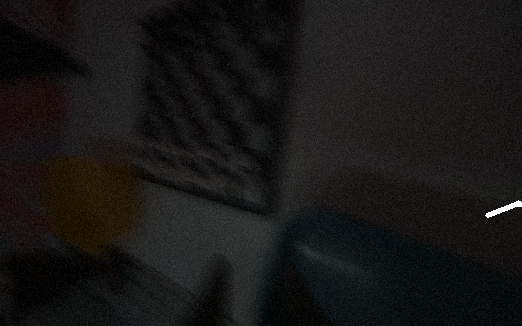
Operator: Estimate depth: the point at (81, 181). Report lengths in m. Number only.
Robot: 0.458
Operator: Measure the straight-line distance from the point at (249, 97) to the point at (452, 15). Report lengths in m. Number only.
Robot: 0.211
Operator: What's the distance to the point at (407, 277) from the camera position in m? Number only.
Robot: 0.182
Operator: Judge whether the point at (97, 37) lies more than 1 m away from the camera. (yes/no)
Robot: No
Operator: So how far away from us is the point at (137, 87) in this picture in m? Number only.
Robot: 0.376
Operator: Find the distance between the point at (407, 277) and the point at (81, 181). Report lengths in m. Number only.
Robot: 0.646
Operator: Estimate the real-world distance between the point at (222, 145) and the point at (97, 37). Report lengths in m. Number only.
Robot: 0.459
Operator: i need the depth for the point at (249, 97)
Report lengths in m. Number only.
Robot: 0.245
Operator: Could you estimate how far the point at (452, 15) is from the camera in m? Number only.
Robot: 0.171
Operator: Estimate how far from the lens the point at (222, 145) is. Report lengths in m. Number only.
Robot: 0.263
